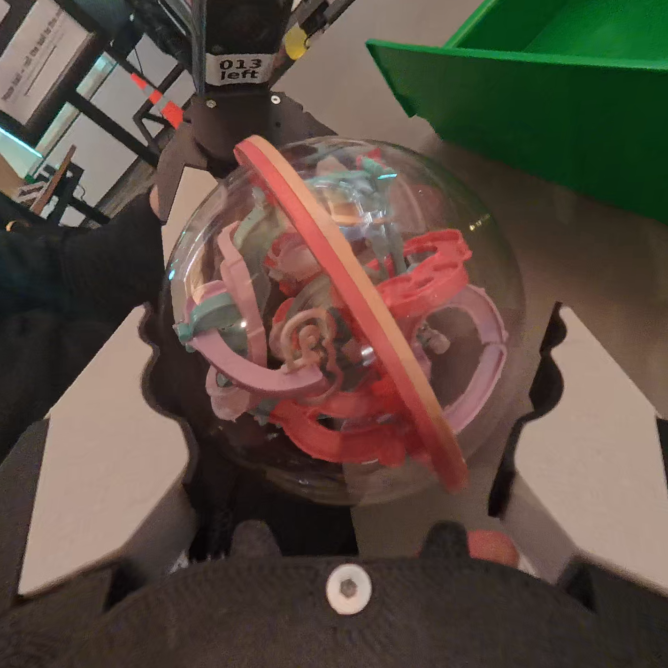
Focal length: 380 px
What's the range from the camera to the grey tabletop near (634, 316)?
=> 17.5 centimeters
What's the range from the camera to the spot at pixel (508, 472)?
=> 7.0 centimeters
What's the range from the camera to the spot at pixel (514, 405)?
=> 19.4 centimeters
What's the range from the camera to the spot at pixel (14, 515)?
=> 6.5 centimeters
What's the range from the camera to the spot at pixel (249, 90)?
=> 24.0 centimeters
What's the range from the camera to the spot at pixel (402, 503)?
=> 21.0 centimeters
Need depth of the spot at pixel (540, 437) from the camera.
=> 7.4 centimeters
